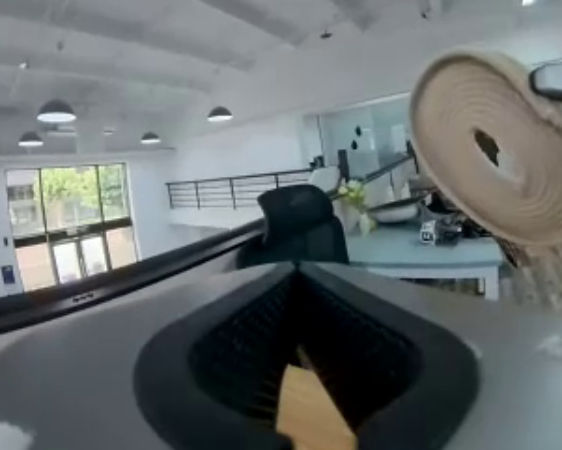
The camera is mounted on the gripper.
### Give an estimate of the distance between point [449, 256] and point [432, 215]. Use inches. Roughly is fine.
14 in

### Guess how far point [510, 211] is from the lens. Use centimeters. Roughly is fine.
25 cm

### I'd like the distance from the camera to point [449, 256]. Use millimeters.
1119 mm

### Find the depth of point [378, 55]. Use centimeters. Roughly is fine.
436 cm

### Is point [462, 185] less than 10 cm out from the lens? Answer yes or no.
No

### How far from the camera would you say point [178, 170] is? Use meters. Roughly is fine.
7.56 m

